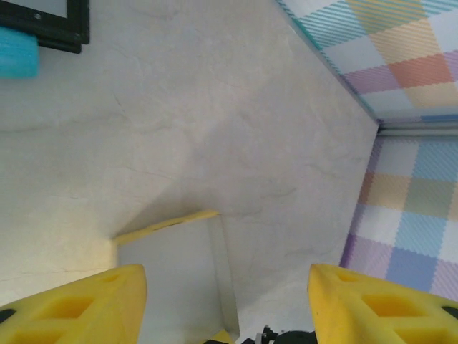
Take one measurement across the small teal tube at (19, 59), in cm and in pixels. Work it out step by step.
Actual span ~ 3.6 cm
Edge pixels: (19, 31), (19, 77)
Span in the image = 77 - 31 = 46 px
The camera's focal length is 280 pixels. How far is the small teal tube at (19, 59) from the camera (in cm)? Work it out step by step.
Depth = focal length * actual span / span in the image = 280 * 3.6 / 46 = 21.9 cm
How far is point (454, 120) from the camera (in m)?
0.63
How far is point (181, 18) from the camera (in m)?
0.35
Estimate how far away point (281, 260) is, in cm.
52.6
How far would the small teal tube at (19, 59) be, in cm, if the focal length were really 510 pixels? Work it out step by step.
Depth = focal length * actual span / span in the image = 510 * 3.6 / 46 = 39.9 cm
